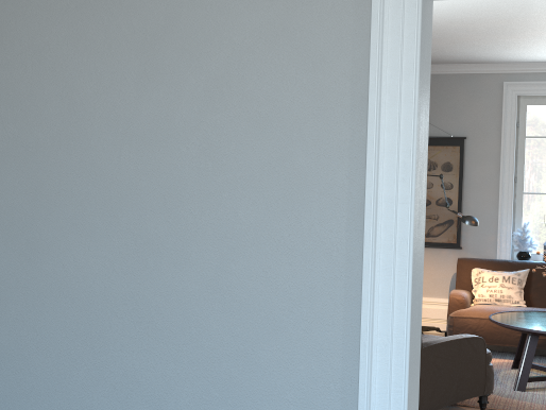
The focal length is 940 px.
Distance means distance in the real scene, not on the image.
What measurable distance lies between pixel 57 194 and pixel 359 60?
1.04 meters

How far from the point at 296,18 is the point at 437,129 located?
724 cm

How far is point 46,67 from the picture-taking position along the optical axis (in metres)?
2.98

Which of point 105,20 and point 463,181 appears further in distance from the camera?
point 463,181

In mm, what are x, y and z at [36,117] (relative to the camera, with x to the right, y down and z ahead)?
(-760, -282, 2990)

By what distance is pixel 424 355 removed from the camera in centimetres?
596

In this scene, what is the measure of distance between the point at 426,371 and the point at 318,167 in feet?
11.6

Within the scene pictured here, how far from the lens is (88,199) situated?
2941 mm

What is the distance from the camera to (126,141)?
114 inches

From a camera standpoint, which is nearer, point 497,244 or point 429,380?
point 429,380

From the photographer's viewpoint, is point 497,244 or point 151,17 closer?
point 151,17

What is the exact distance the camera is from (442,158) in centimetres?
974

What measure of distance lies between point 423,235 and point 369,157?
0.34 metres

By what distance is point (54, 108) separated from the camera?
297 cm

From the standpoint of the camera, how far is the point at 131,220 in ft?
9.52

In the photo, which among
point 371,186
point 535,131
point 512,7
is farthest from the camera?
point 535,131

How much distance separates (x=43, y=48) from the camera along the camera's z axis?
2979mm

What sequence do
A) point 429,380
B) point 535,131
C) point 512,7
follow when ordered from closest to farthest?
1. point 429,380
2. point 512,7
3. point 535,131

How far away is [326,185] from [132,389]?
0.88 meters

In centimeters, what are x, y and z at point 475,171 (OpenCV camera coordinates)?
(203, -34, 969)

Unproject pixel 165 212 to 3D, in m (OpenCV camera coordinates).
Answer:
(-0.33, 0.02, 2.87)

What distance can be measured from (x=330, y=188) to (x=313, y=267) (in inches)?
9.1

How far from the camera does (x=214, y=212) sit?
9.25 ft
